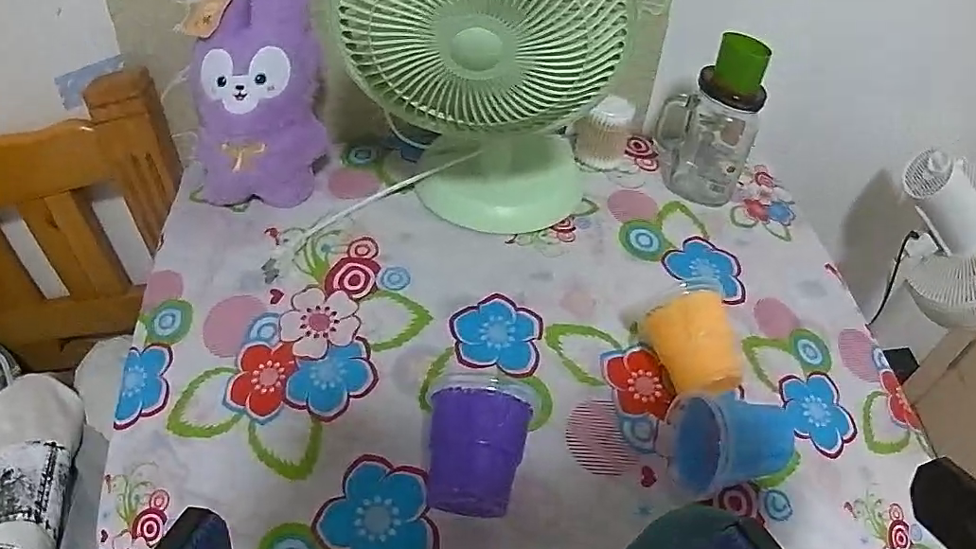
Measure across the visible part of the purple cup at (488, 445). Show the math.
True span ≈ 6.1 cm
Opposite edges: (429, 444), (523, 447)
Span in pixels = √((523 - 429)² + (447 - 444)²) = 94 px
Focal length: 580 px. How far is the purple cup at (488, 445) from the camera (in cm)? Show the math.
Depth = focal length · true span / span in pixels = 580 · 6.1 / 94 = 37.6 cm
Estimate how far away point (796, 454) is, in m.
0.422
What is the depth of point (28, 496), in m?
0.466
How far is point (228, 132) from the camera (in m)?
0.499
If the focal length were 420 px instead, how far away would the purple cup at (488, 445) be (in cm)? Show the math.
Depth = focal length · true span / span in pixels = 420 · 6.1 / 94 = 27.3 cm
